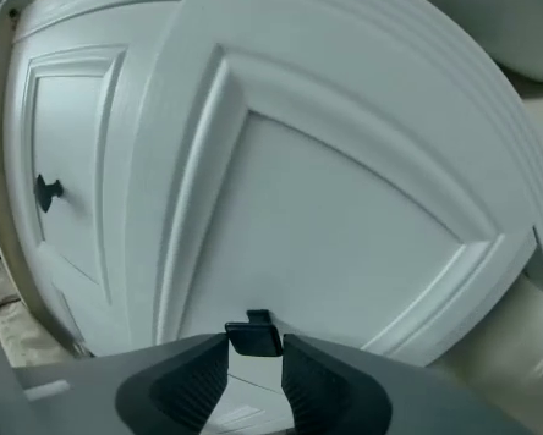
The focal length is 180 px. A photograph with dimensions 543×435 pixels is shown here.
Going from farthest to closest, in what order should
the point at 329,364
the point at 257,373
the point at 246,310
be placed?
the point at 257,373
the point at 246,310
the point at 329,364

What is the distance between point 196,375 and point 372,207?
0.106 m

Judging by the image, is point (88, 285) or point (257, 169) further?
point (88, 285)

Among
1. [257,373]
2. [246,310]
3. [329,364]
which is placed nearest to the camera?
[329,364]

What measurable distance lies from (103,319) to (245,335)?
0.653ft

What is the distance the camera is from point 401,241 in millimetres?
70

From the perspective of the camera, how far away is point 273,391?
0.131 m

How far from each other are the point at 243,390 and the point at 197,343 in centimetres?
12.3

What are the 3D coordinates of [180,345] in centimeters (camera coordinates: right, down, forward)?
(-4.7, 6.5, 7.4)

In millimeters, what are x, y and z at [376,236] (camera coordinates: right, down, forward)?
(43, 7, 71)

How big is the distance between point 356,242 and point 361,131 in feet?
0.138

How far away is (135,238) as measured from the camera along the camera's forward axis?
8.5 centimetres

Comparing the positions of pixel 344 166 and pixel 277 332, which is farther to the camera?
pixel 277 332

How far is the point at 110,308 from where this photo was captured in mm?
130

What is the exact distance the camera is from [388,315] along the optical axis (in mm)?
83

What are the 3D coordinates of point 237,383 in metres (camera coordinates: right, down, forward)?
(-0.029, 0.158, 0.132)

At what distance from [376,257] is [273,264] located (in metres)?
0.046

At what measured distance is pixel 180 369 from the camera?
0.174 feet

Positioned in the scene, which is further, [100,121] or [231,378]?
[231,378]

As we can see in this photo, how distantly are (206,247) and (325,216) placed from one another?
5.5 cm

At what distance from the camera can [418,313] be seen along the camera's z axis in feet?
0.257

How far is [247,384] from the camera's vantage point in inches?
5.13

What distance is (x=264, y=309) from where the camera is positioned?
0.304 feet
